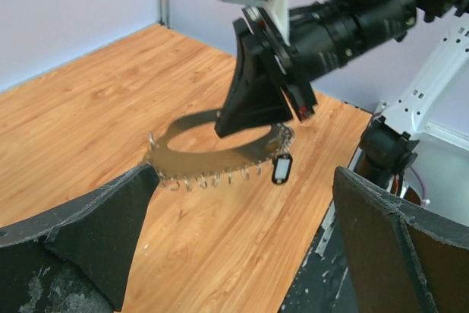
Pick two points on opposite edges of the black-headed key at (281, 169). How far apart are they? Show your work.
True size ≈ 3.7 cm
Edges: (280, 184), (283, 154)
Size in the image = √((283 - 280)² + (184 - 154)²) = 30 px
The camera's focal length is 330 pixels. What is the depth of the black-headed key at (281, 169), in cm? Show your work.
Depth = focal length · true size / size in the image = 330 · 3.7 / 30 = 40.7 cm
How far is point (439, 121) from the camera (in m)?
0.814
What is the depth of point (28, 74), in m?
0.754
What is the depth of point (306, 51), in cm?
27.1
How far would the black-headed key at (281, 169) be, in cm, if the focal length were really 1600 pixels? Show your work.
Depth = focal length · true size / size in the image = 1600 · 3.7 / 30 = 197.3 cm
